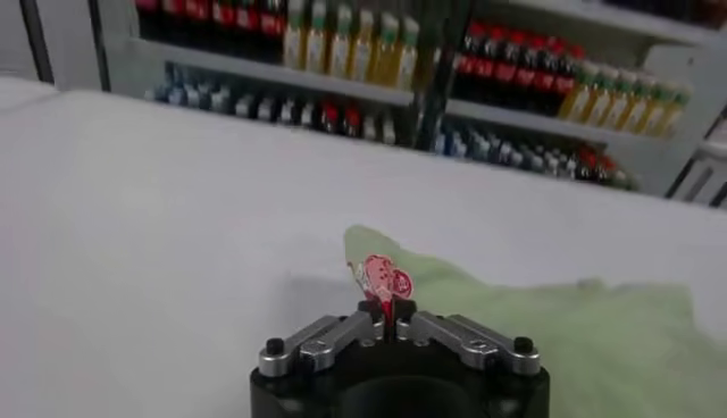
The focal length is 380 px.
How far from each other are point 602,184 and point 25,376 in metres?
1.673

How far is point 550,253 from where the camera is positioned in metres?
0.409

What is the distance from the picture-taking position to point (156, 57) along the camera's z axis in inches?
44.87

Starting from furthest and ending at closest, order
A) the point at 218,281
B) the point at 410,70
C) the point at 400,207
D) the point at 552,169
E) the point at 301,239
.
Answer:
the point at 552,169, the point at 410,70, the point at 400,207, the point at 301,239, the point at 218,281

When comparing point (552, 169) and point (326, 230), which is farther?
point (552, 169)

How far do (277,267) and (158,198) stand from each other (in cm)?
14.4

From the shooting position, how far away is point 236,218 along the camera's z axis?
13.77 inches

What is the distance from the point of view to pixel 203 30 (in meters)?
1.126

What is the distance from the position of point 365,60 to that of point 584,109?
2.576ft

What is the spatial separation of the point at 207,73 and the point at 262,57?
1.149 feet

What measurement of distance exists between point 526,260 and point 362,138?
3.244 ft

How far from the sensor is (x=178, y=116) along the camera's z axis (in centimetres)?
51.4

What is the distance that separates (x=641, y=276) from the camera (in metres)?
0.407

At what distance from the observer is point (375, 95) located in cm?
122.9

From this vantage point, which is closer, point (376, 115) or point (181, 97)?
point (181, 97)

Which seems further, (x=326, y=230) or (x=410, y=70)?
(x=410, y=70)

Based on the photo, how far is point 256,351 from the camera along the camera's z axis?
23.7cm

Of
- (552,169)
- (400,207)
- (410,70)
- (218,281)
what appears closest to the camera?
(218,281)

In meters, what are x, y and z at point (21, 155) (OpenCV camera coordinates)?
(-0.337, -0.059, 0.365)

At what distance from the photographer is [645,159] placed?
1483 mm

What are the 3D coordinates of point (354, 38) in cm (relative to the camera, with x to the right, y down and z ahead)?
(-2.8, -55.2, 116.7)

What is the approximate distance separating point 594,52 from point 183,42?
5.098ft

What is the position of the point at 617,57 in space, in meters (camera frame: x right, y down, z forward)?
(1.054, -0.654, 1.542)
